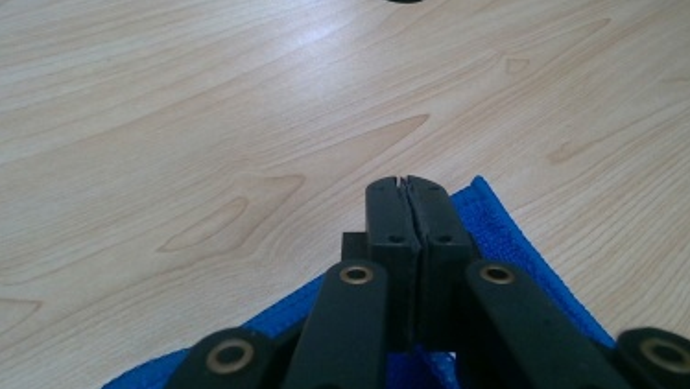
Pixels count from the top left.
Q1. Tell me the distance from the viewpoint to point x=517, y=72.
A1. 22.3 cm

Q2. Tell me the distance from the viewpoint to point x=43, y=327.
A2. 13.0 cm

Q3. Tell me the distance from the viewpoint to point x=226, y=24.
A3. 21.9 cm

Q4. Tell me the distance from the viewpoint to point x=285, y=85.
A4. 19.9 cm

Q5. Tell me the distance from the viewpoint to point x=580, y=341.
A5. 5.5 cm

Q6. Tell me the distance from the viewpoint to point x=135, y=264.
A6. 14.4 cm

